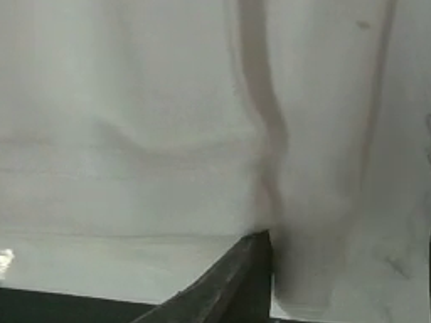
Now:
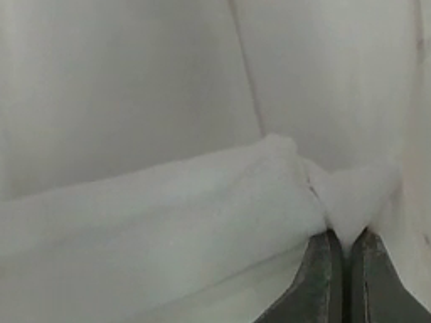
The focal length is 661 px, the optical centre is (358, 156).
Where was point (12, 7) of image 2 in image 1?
out of view
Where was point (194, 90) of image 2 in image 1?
out of view
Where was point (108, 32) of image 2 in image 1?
out of view
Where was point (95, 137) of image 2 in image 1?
out of view
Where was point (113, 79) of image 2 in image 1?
out of view
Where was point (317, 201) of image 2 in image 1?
moved
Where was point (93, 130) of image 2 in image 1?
out of view
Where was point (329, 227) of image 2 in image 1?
moved
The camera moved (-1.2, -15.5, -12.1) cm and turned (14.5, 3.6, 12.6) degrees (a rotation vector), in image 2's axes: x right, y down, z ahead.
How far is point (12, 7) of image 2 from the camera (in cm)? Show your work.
In image 1: out of view, so can't triangulate
Depth ≈ 28.0 cm
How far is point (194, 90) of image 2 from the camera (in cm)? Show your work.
In image 1: out of view, so can't triangulate
Depth ≈ 27.6 cm
